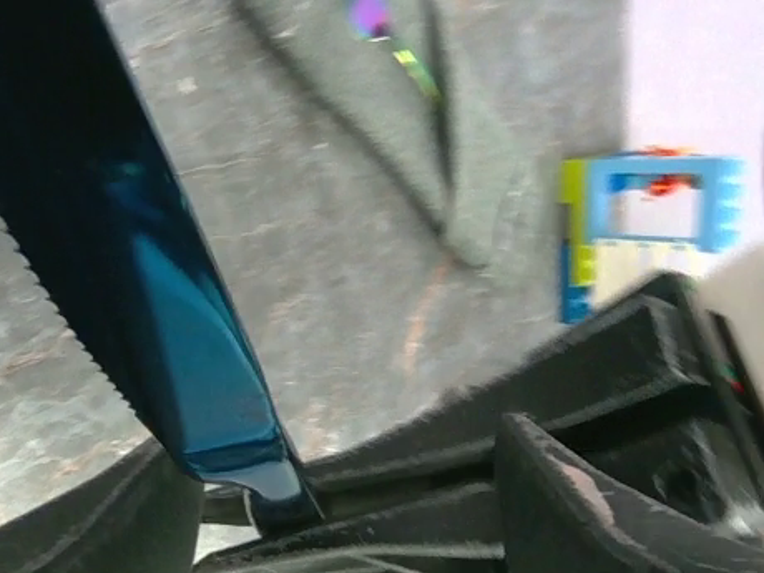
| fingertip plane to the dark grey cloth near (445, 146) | 25.0 centimetres. |
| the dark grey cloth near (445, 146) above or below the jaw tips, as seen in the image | Above. |
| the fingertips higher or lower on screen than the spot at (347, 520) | Higher. |
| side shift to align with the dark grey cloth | Right 5.2 centimetres. |
